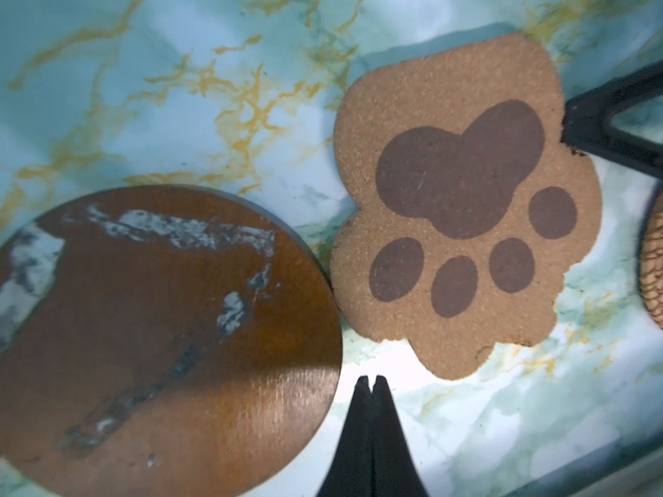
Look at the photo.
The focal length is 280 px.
How far is the spot at (x=233, y=175) from me, looking through this camera in cm?
9.8 centimetres.
camera to the spot at (x=314, y=369) distance pls
Use cm.
10.5 centimetres.
Q: distance between the spot at (x=371, y=252) and the spot at (x=233, y=175) in cm?
5.4 centimetres.
Calculate the distance from the spot at (x=314, y=369) to the spot at (x=489, y=118). Use cm.
10.7 centimetres.
Depth to the spot at (x=489, y=118), please. Use cm.
9.3 centimetres.
Say whether the spot at (x=402, y=319) is located less than 20 centimetres from the camera that shot this. True or false?
True.
Is the separation between the spot at (x=371, y=252) and the camera under 4.3 centimetres? True or false?
False.
Now find how far the spot at (x=134, y=217) is from the spot at (x=402, y=319). Use cm.
9.4 centimetres.
